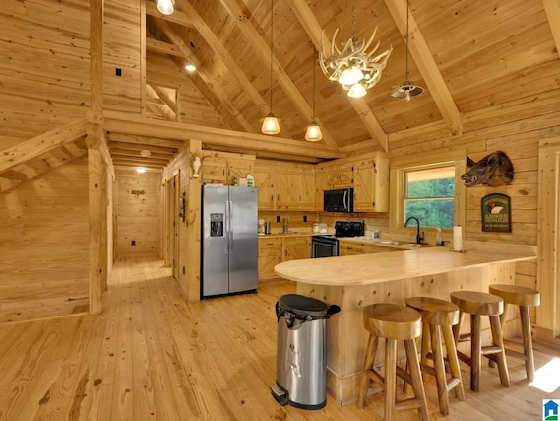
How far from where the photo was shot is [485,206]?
10.9 feet

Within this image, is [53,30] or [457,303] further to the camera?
[53,30]

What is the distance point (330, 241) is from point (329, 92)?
7.98ft

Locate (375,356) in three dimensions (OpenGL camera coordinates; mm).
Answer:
(686, -1044, -2007)

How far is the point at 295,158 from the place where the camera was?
5727 mm

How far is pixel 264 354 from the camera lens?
2656 millimetres

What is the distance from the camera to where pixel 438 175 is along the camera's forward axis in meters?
4.02

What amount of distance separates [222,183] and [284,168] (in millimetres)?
1541

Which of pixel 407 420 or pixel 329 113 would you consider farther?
pixel 329 113

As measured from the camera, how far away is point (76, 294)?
13.1 ft

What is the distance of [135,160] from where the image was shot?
622 centimetres

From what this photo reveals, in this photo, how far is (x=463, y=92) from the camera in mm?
3298

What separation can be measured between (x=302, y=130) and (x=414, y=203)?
242 centimetres

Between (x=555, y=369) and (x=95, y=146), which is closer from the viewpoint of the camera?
(x=555, y=369)

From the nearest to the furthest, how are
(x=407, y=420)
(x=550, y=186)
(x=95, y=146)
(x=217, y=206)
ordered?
(x=407, y=420) < (x=550, y=186) < (x=95, y=146) < (x=217, y=206)

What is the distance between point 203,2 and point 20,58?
2612 mm

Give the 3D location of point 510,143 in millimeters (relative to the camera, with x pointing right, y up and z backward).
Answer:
(2599, 754, -3136)

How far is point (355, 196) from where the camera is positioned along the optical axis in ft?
16.1

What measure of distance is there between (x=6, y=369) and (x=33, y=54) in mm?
3778

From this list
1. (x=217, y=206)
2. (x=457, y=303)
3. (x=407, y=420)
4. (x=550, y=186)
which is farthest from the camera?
(x=217, y=206)

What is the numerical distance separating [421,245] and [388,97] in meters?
2.13

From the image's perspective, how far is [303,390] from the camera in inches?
75.7

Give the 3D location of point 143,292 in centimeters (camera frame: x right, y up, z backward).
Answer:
(-225, -135, -467)
